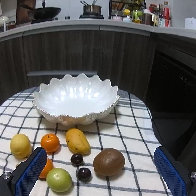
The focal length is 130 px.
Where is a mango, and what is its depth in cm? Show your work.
Position in the image: (77, 141)
Edge pixels: (68, 147), (86, 137)
Apparent span = sqrt((86 - 68)^2 + (147 - 137)^2) = 21 px
Physical span ≈ 4.7 cm
Distance = focal length * physical span / apparent span = 130 * 4.7 / 21 = 29.1 cm
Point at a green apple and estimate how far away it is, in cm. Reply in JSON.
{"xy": [59, 179], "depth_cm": 18.9}
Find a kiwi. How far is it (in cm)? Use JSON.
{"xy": [109, 161], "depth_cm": 22.3}
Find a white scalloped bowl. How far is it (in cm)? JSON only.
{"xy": [75, 98], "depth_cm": 48.5}
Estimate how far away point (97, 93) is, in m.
0.49
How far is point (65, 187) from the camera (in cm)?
19.1
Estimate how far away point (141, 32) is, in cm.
73.9
